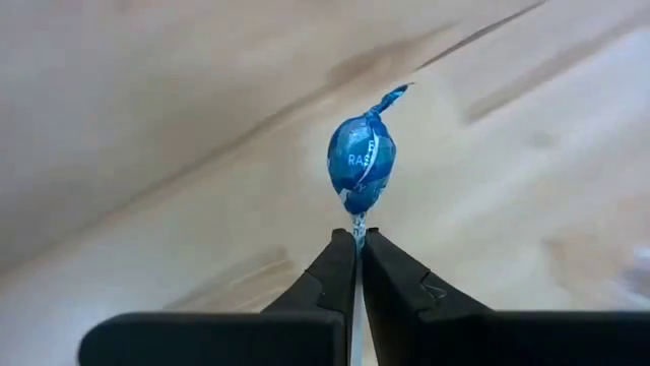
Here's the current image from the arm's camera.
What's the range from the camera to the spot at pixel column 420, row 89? 18.8 centimeters
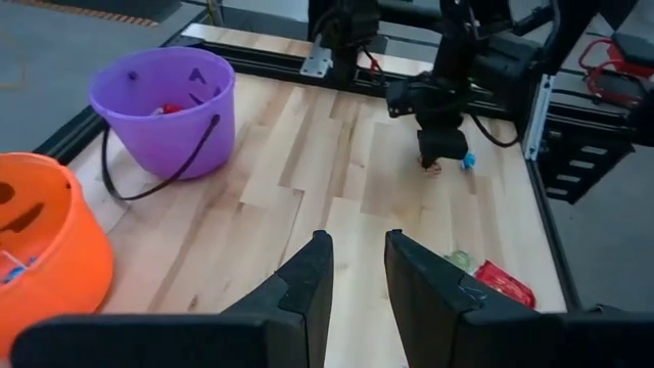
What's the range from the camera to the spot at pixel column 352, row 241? 45.0 centimeters
